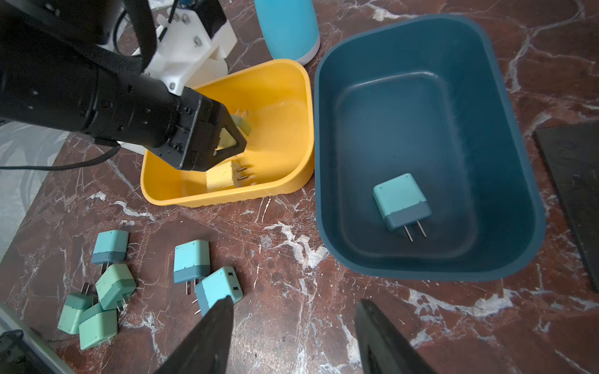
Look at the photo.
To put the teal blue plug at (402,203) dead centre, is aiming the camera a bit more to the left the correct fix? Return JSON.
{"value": "no"}
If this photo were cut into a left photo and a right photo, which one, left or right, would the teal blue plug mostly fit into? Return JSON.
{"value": "right"}
